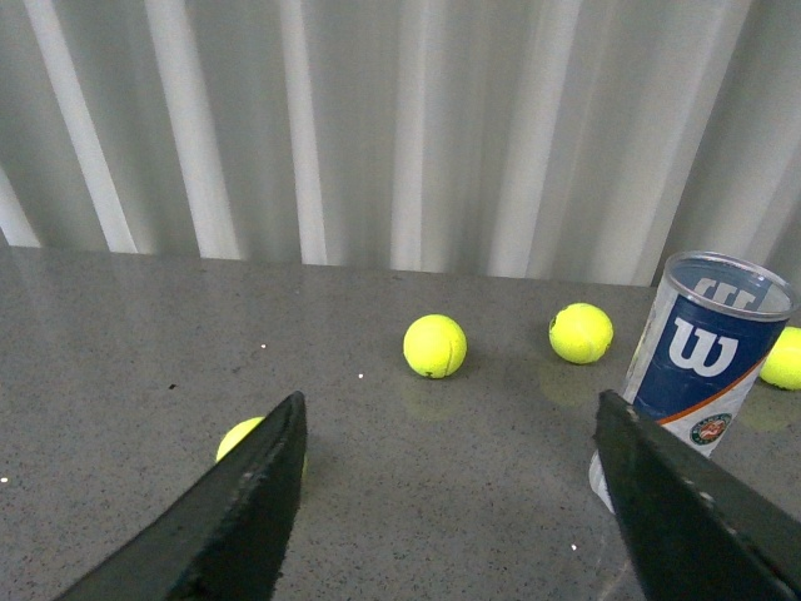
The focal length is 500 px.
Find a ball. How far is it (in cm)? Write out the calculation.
Position in the image: (434, 341)
Endpoints: (403, 346), (466, 346)
Size in the image = 466 - 403 = 63 px
True size ≈ 6.5 cm
Depth = focal length * true size / size in the image = 500 * 6.5 / 63 = 51.6 cm
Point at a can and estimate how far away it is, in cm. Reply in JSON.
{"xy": [721, 309], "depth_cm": 28.0}
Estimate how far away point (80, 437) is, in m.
0.442
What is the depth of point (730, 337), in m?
0.284
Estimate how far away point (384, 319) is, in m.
0.632
